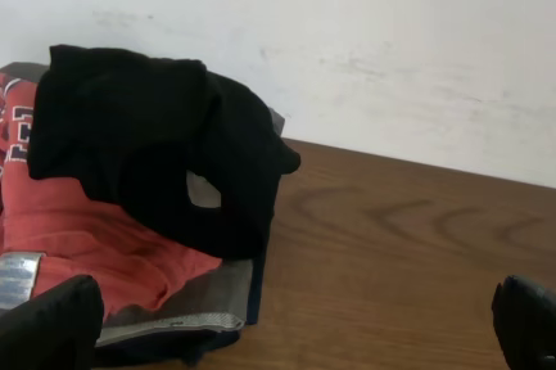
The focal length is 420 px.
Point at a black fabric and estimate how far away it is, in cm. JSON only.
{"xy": [141, 118], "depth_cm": 26.9}
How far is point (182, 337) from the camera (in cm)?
34.1
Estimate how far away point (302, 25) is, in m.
0.439
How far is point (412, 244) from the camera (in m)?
0.537
